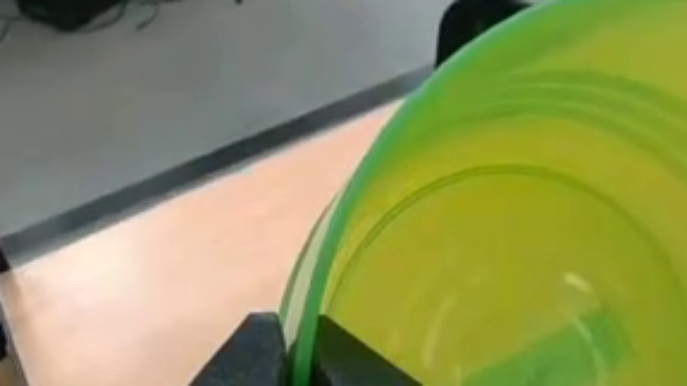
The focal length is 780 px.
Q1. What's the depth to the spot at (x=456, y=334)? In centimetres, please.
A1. It's roughly 14.6 centimetres from the lens.

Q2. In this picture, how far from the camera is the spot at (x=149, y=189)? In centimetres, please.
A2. Around 170.0 centimetres.

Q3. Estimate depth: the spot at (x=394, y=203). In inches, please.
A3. Approximately 5.4 inches.

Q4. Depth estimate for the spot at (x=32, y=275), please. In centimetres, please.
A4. 25.7 centimetres from the camera.

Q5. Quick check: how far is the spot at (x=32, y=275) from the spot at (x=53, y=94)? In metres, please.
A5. Straight line: 1.918 metres.

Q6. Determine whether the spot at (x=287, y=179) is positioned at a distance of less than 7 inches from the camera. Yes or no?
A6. no

